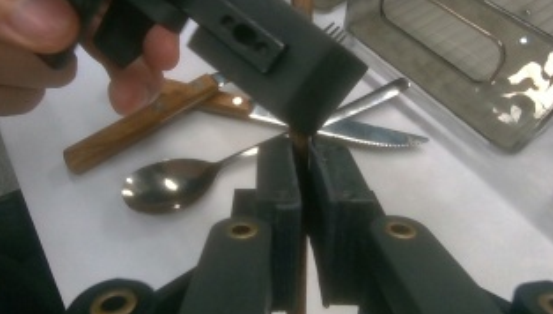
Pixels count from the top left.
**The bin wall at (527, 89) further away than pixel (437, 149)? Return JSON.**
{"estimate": false}

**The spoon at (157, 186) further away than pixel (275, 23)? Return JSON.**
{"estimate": true}

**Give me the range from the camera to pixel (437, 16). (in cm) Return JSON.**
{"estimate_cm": 22}

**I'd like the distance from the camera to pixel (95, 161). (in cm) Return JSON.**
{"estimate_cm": 22}

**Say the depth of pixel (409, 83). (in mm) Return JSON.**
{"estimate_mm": 247}

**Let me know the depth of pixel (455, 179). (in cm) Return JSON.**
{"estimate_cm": 22}

